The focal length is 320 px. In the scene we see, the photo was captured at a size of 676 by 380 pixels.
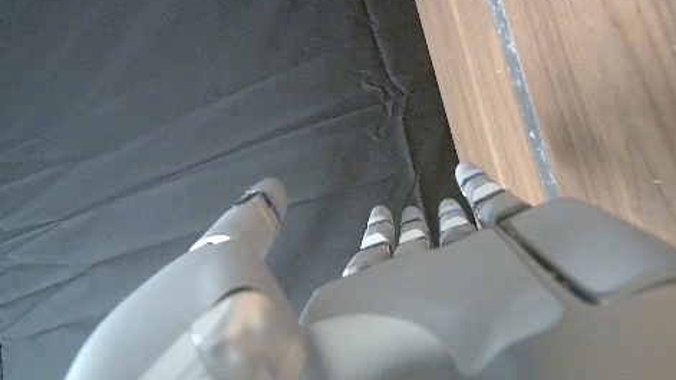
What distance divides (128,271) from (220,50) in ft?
1.238

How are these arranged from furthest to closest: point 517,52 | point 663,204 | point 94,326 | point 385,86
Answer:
point 94,326, point 385,86, point 517,52, point 663,204

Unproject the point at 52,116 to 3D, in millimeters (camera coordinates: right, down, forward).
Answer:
(-531, -128, 633)

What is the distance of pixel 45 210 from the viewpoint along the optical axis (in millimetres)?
615

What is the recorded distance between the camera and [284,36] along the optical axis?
1.776ft

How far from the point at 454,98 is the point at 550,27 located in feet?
0.818

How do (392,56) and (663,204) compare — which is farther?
(392,56)

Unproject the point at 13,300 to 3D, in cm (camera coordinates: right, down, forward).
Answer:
(-56.5, 17.6, 61.1)

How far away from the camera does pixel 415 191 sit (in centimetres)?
49.0

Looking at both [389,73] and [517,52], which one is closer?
[517,52]

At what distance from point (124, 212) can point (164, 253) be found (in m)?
0.102

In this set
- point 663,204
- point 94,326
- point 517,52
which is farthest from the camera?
point 94,326

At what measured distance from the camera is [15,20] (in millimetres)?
677

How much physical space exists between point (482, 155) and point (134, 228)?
56.3cm

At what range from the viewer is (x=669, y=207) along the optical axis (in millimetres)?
128

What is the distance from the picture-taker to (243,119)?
545 mm

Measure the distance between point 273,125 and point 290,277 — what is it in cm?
22.7

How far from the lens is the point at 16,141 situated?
2.120ft

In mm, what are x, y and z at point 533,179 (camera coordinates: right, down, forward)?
(161, -8, 251)

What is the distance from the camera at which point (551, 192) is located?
226 millimetres

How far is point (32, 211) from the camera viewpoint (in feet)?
2.039

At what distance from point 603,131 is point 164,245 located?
594 millimetres

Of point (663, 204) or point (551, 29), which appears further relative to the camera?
point (551, 29)
